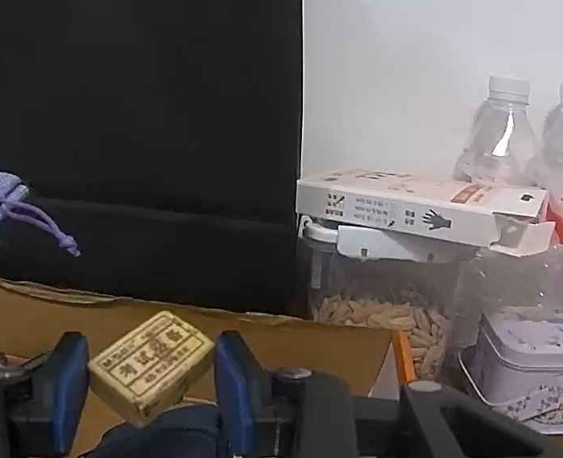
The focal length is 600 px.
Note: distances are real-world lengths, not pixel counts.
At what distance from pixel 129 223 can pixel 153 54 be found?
0.110 meters

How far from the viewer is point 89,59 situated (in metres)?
0.357

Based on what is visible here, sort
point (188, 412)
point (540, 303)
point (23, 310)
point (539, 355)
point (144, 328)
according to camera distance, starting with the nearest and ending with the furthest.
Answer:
point (144, 328) < point (188, 412) < point (539, 355) < point (23, 310) < point (540, 303)

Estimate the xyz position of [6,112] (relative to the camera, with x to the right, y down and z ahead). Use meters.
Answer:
(-0.185, -0.080, 0.370)

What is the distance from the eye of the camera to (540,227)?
0.333 m

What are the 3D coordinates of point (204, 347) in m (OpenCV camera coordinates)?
(-0.019, 0.031, 0.152)

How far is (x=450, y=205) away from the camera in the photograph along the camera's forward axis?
0.337 metres

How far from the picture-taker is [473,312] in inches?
16.49

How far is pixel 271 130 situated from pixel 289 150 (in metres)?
0.016

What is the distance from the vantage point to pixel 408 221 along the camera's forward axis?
0.349 meters

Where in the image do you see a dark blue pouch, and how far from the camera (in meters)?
[151, 455], 0.221 meters

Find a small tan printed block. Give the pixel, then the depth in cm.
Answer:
[152, 366], 14.2 cm

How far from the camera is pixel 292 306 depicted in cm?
37.9

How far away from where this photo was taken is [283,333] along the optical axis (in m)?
0.363

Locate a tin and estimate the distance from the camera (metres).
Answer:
(544, 370), 0.355 metres

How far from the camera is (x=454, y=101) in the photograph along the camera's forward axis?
1.495ft

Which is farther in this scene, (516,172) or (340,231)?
(516,172)

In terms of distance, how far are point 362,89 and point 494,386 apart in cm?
24.1

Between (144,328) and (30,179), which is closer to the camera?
(144,328)

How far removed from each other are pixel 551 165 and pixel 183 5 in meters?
0.306
